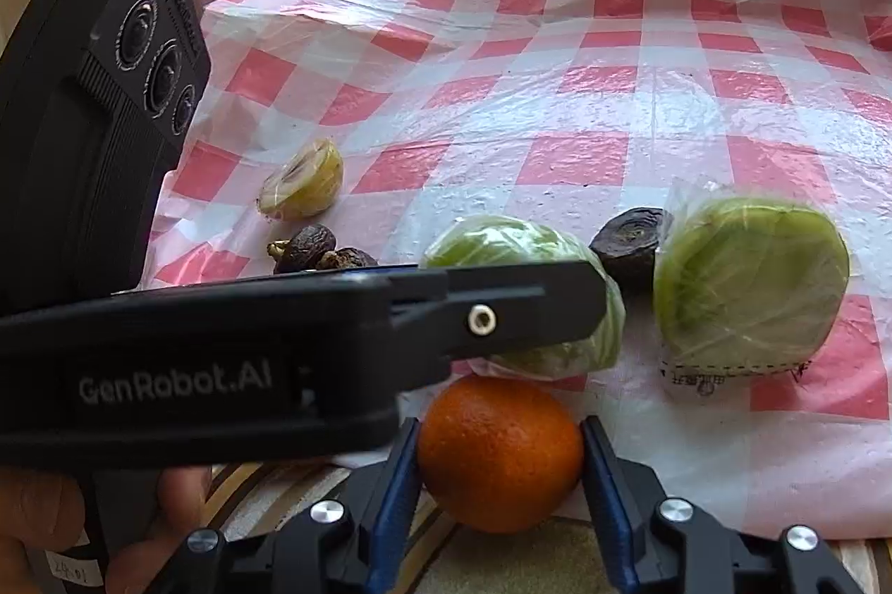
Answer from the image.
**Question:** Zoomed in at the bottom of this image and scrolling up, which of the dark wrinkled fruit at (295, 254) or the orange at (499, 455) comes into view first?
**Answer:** The orange

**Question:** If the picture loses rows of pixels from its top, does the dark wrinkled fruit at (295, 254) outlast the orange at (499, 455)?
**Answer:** No

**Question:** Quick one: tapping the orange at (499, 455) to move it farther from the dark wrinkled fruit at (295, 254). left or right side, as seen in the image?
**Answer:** Left

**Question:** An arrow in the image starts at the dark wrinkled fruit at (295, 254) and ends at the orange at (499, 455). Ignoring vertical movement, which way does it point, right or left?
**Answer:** Right

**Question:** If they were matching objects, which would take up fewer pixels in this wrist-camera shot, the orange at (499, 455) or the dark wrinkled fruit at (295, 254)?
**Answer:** The dark wrinkled fruit

